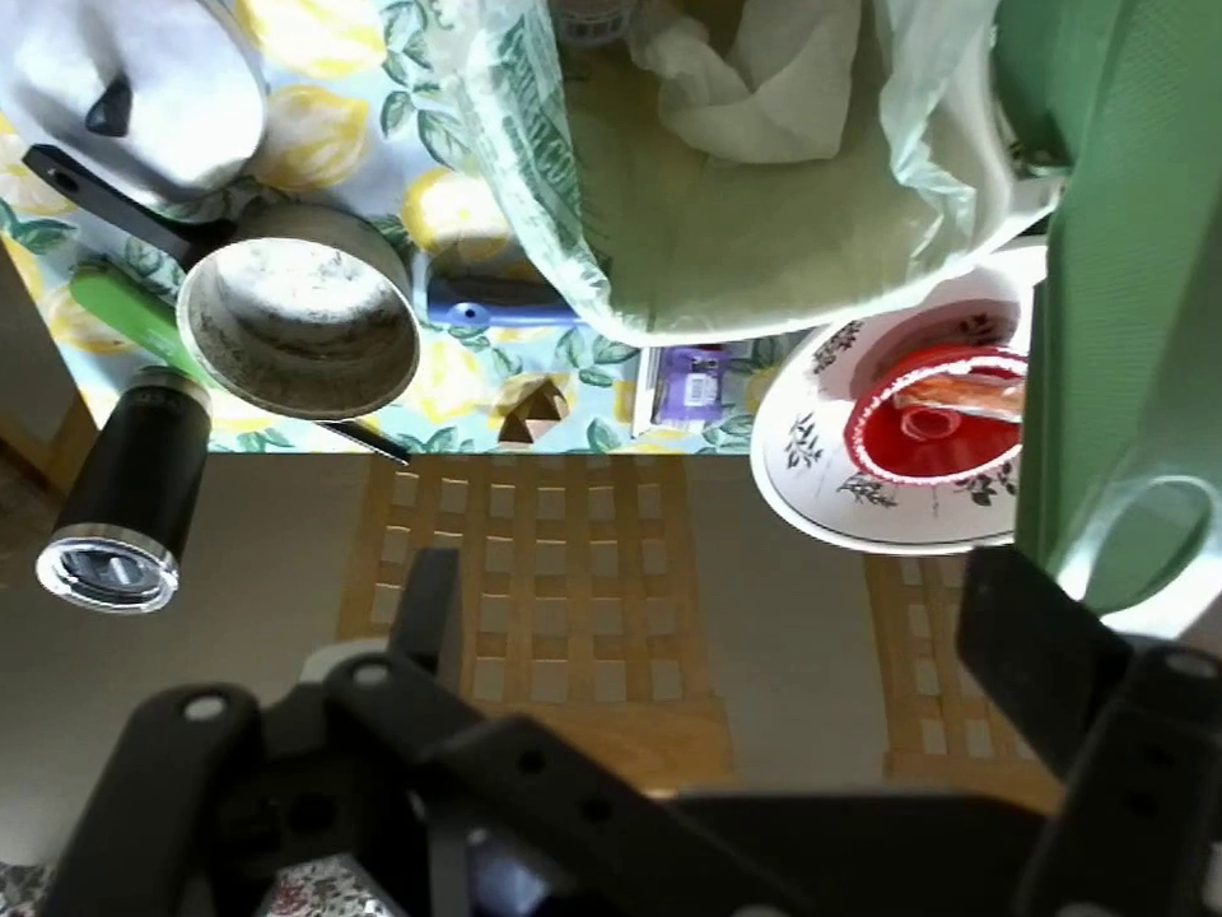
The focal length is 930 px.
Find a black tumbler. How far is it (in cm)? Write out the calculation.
Pixel: (134, 483)
Edges: (90, 609), (195, 390)
Span in the image = sqrt((195 - 90)**2 + (609 - 390)**2) = 243 px
Actual span ~ 18.2 cm
Depth = focal length * actual span / span in the image = 930 * 18.2 / 243 = 69.7 cm
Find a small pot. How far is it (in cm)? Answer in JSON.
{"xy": [301, 312], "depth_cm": 69.1}
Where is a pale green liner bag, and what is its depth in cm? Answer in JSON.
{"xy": [670, 319], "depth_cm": 42.3}
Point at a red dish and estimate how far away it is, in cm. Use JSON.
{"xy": [918, 446], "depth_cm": 74.2}
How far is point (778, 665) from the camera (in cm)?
134.5
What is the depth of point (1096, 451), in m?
0.301
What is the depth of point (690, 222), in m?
0.458
